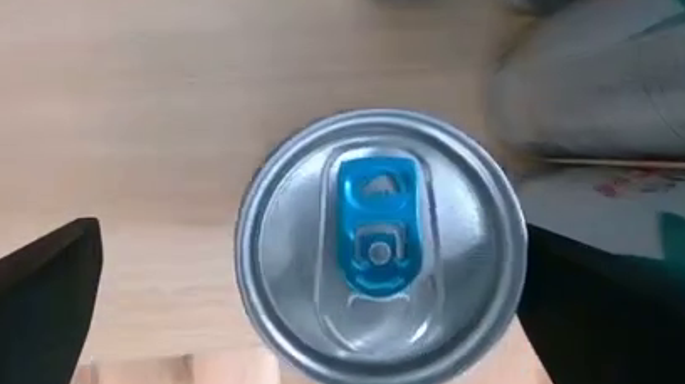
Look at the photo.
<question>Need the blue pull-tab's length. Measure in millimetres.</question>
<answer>25</answer>
